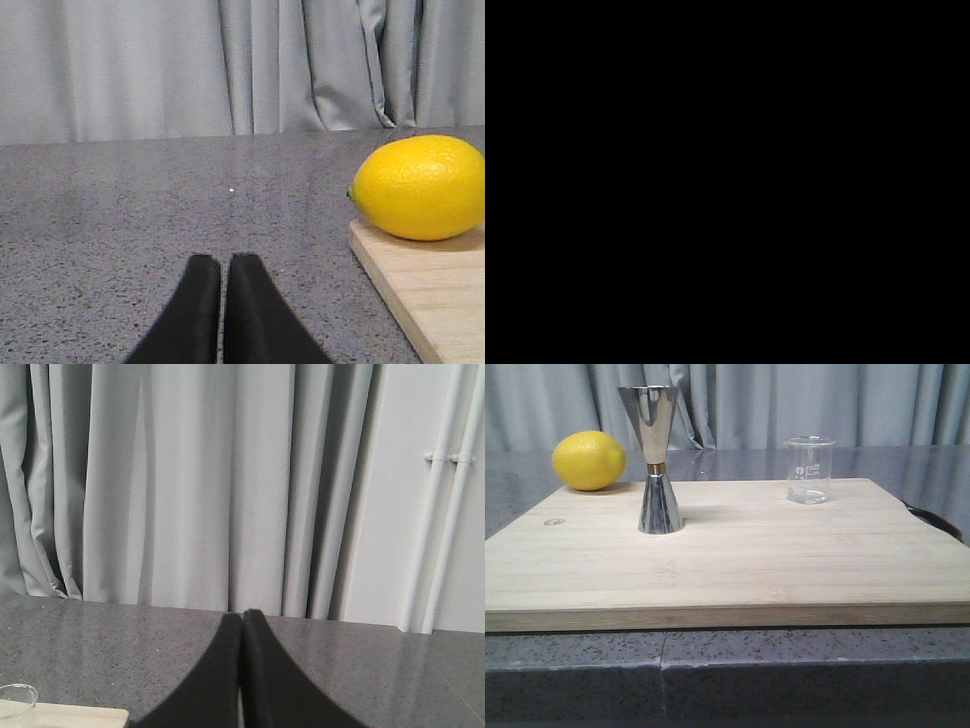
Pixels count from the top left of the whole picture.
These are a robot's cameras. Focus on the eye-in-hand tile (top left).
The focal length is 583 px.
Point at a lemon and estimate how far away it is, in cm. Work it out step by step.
Location: (427, 186)
Endpoints: (384, 144), (469, 230)
Size in the image = sqrt((469 - 384)^2 + (230 - 144)^2) = 121 px
Physical size ≈ 7.2 cm
Depth = focal length * physical size / size in the image = 583 * 7.2 / 121 = 34.7 cm
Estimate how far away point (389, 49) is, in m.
0.714
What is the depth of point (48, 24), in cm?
69.7
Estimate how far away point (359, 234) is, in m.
0.391
